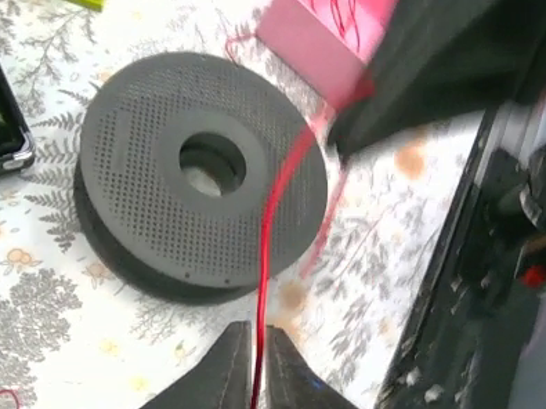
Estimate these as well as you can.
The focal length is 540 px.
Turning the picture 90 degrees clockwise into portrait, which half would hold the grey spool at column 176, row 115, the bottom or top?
top

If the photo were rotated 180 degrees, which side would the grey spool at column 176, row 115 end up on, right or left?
right

